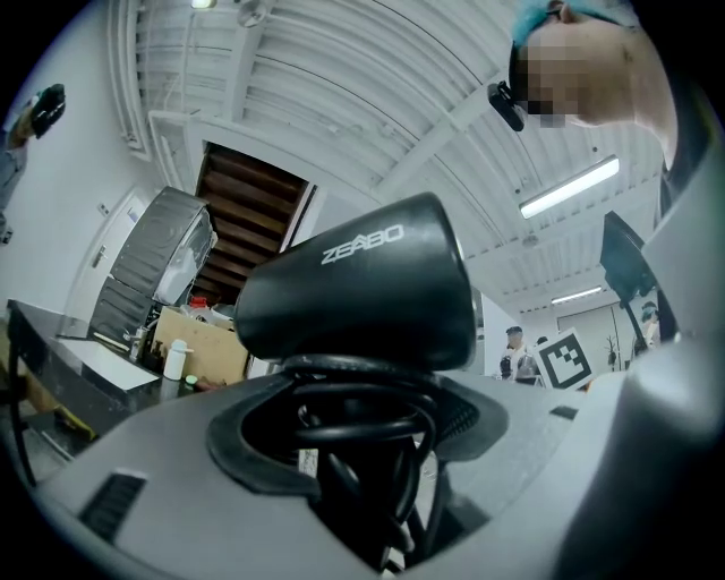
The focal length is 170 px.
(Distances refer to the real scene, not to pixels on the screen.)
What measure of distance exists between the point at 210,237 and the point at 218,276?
43.17 inches

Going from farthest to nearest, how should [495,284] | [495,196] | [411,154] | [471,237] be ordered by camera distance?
1. [495,284]
2. [471,237]
3. [495,196]
4. [411,154]

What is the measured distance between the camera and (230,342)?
717 millimetres

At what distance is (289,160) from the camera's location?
1.287m

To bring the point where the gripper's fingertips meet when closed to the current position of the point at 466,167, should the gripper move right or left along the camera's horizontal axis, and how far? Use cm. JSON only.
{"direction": "right", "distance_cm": 101.0}

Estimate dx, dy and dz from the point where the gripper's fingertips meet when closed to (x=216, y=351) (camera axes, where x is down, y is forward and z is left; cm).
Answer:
(26.9, 56.2, 73.2)

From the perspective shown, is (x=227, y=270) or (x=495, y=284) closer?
(x=227, y=270)

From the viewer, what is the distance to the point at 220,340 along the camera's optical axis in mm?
693

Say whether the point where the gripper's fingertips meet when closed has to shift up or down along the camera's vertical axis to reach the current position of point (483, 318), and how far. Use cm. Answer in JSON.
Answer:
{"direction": "down", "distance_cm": 113.9}

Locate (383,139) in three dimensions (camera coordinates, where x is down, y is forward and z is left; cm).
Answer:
(-132.8, 124.8, -19.3)

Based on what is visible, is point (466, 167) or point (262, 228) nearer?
point (466, 167)

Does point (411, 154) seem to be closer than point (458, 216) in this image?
Yes

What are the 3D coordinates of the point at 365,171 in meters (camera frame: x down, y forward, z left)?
(-1.208, 1.582, -0.035)

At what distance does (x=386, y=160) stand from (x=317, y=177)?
694 millimetres

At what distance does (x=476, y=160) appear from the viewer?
1.215m

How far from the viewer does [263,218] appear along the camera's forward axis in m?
1.819

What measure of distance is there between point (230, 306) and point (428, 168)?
2423mm

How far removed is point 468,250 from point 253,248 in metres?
3.164

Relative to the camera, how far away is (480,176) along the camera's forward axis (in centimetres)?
134.6

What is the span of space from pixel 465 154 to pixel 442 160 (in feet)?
0.731

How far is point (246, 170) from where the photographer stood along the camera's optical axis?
139.6 cm

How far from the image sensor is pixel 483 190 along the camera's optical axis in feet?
4.879

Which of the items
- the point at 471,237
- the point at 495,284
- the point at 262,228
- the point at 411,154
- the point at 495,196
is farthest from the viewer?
the point at 495,284

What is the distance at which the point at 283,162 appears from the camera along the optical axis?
130.5 cm

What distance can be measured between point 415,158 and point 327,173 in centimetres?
80.3

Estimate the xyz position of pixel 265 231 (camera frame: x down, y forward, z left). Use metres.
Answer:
(-0.699, 1.920, 1.205)

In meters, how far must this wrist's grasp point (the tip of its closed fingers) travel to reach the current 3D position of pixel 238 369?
0.950
